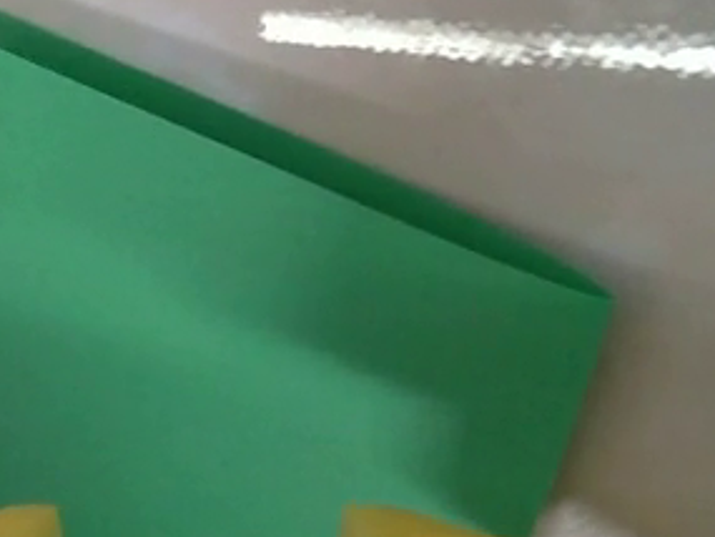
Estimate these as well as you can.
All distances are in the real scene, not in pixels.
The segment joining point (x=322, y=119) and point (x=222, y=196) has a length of 0.017 metres.
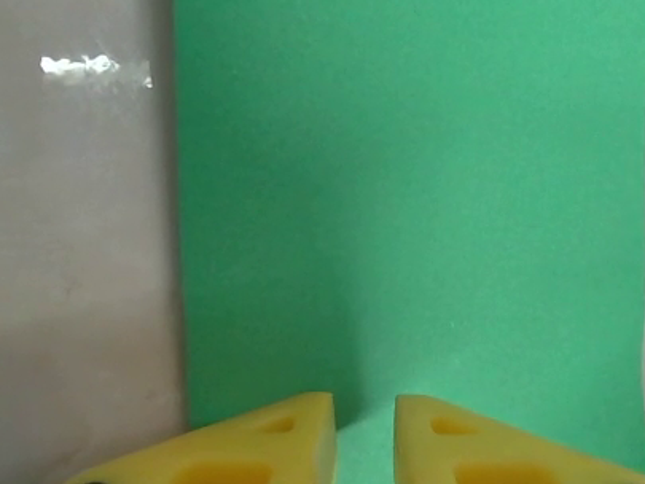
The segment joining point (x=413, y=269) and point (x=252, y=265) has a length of 0.027 metres.
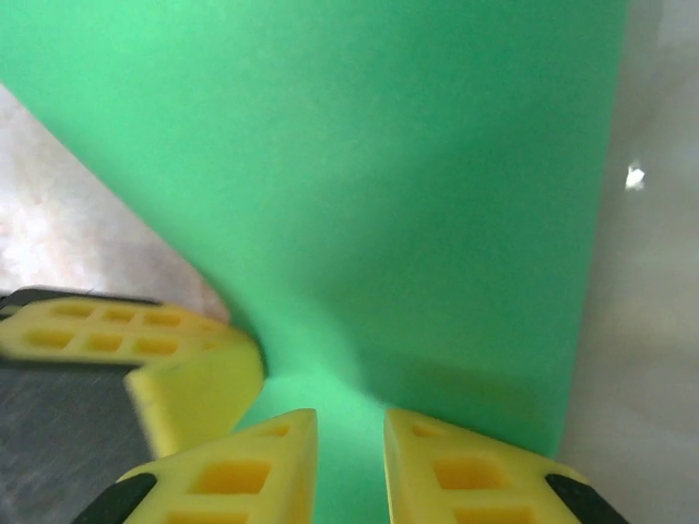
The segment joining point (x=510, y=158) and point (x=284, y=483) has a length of 0.060 metres.
